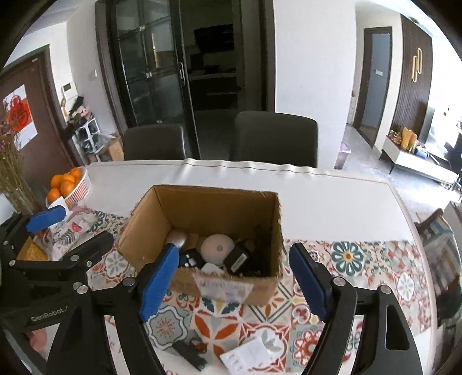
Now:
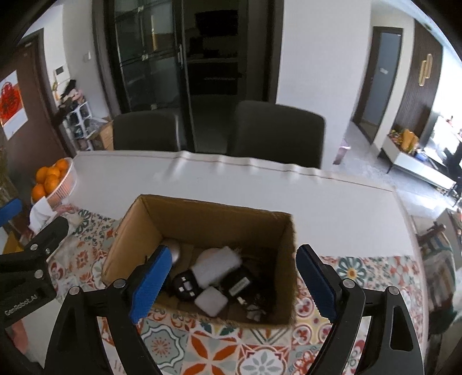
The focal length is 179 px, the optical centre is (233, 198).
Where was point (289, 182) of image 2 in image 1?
[284, 180]
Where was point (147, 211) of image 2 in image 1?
[158, 201]
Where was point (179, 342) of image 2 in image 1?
[183, 322]
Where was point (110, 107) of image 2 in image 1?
[118, 123]
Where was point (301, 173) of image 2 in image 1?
[295, 172]
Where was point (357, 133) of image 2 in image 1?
[357, 137]
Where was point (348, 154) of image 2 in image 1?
[350, 158]
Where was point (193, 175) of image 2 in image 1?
[198, 178]
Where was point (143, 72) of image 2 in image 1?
[148, 89]
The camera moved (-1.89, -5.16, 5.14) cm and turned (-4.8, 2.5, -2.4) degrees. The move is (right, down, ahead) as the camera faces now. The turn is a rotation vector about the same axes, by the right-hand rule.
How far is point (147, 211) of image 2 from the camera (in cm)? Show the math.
Same point in image 1: (158, 201)
Lens distortion: too large to triangulate
Estimated depth ≈ 27.9 cm
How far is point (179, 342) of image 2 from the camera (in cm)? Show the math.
Same point in image 1: (183, 322)
Lens distortion: too large to triangulate
Estimated depth ≈ 23.0 cm
